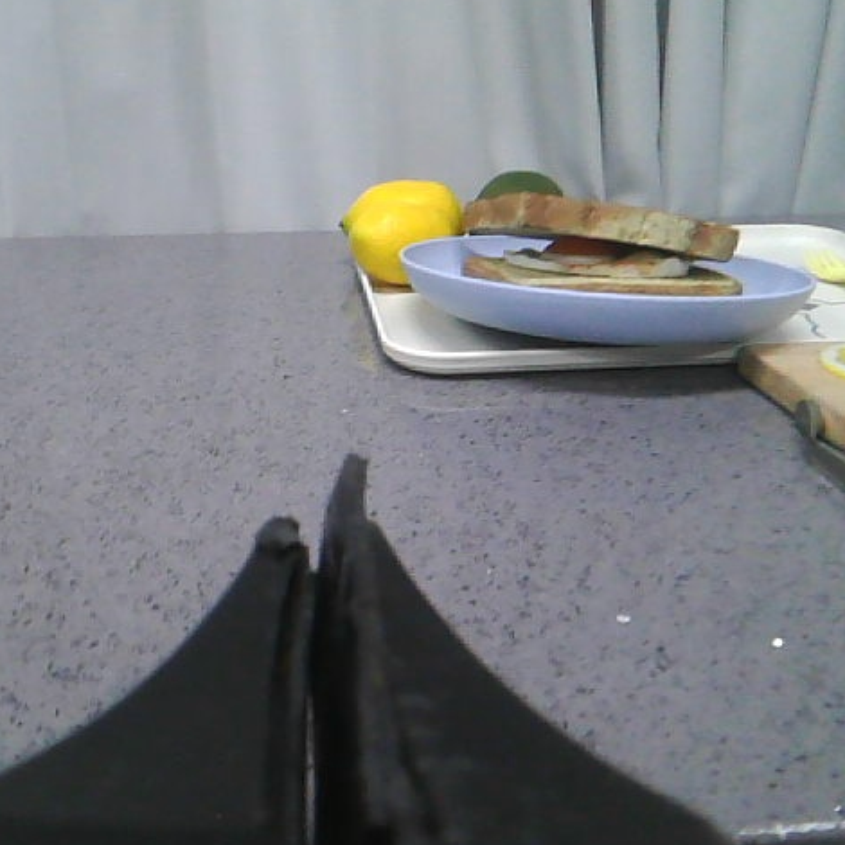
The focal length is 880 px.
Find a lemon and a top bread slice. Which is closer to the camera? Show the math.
Lemon: at (400, 225), depth: about 57.7 cm
Top bread slice: at (599, 222), depth: about 47.2 cm
Comparison: 47.2 < 57.7
Answer: top bread slice
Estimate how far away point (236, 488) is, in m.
0.357
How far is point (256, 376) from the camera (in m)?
0.464
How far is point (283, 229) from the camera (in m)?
0.785
